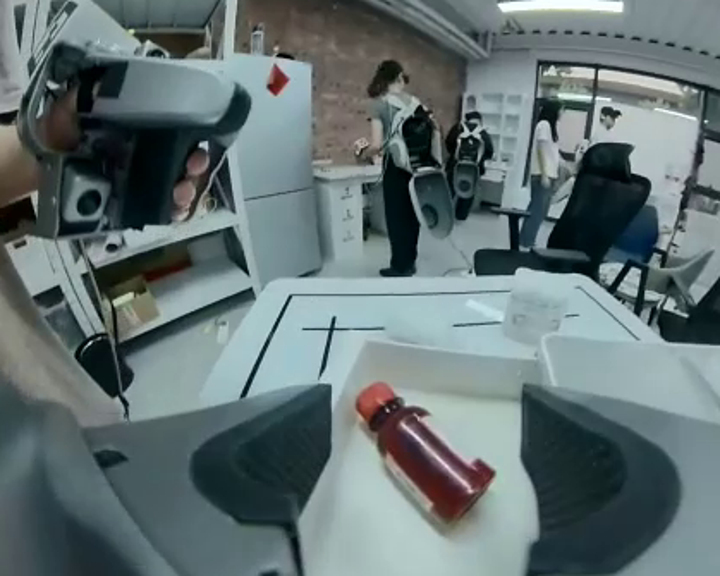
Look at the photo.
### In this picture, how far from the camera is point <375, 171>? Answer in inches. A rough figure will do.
88

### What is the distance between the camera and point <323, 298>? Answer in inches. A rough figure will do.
16

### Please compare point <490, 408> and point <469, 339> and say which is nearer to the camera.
point <490, 408>

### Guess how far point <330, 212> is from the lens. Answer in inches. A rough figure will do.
82

